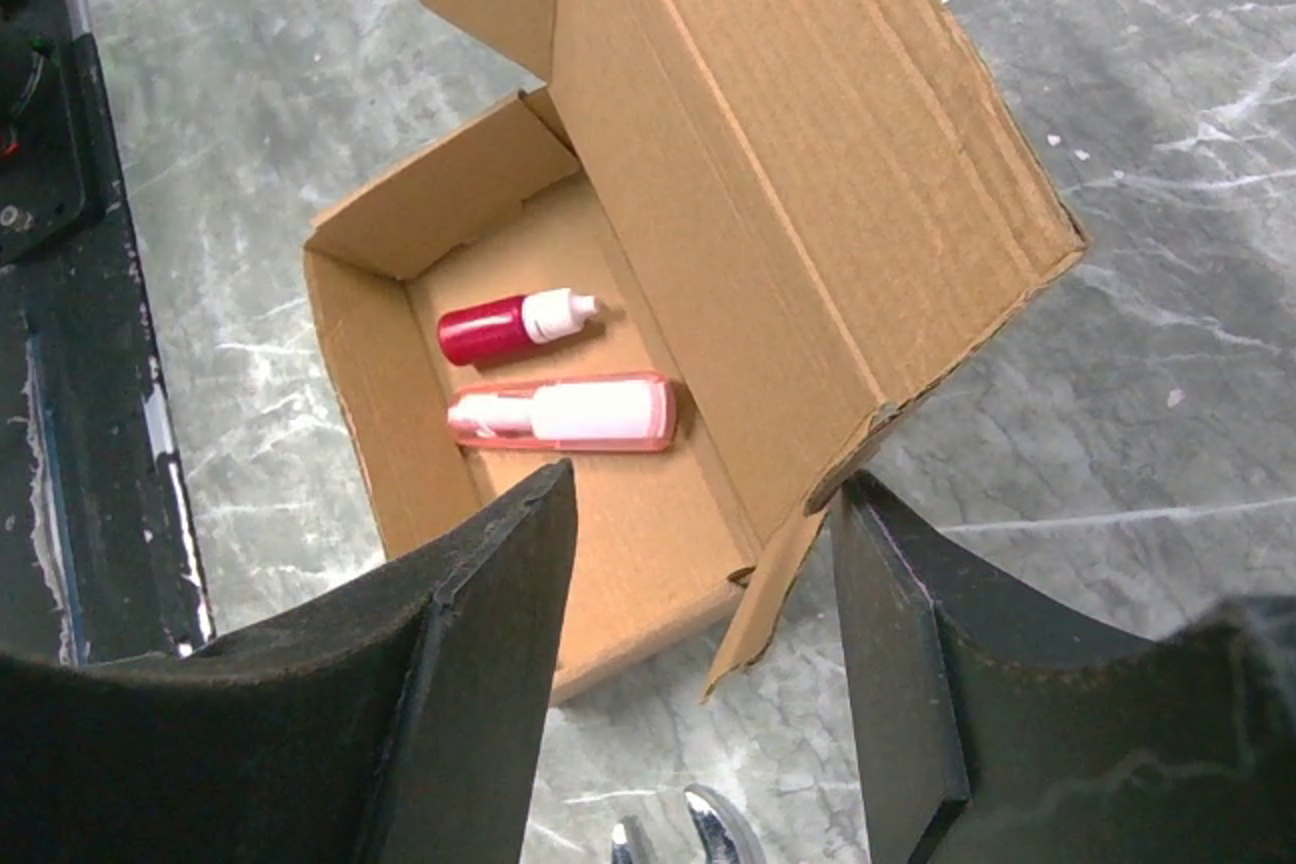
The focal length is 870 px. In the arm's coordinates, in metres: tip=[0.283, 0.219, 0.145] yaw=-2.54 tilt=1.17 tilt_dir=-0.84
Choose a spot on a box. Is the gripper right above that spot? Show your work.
Box: at (767, 175)
Going straight down, the gripper lands at: (845, 553)
Error right in the image ≈ 0.010 m, ignoring height (the point only appears left of the landing spot because of the viewpoint)
Error up in the image ≈ 0.061 m
Image right, in the arm's axes = (cos(yaw), sin(yaw)) = (cos(-2.54), sin(-2.54)) = (-0.824, -0.566)
Image up, in the arm's axes = (-sin(yaw), cos(yaw)) = (0.566, -0.824)
Move = error right × image right + error up × image up = 0.010 × (-0.824, -0.566) + 0.061 × (0.566, -0.824) = (0.026, -0.056) m
New position = tip + move = (0.283, 0.219) + (0.026, -0.056) = (0.309, 0.163) m
Length of the move = √(0.026² + (-0.056)²) = 0.062 m
Lined up (within 0.02 m)? 0.062 ≥ 0.02, so no
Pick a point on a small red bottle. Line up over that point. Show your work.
Small red bottle: at (507, 325)
Going straight down, the gripper lands at: (845, 553)
Error right in the image ≈ -0.115 m
Error up in the image ≈ 0.079 m
Image right, in the arm's axes = (cos(yaw), sin(yaw)) = (cos(-2.54), sin(-2.54)) = (-0.824, -0.566)
Image up, in the arm's axes = (-sin(yaw), cos(yaw)) = (0.566, -0.824)
Move = error right × image right + error up × image up = -0.115 × (-0.824, -0.566) + 0.079 × (0.566, -0.824) = (0.139, 0.000) m
New position = tip + move = (0.283, 0.219) + (0.139, 0.000) = (0.422, 0.219) m
Length of the move = √(0.139² + 0.000²) = 0.139 m
Lined up already (within 0.02 m)? 0.139 ≥ 0.02, so no
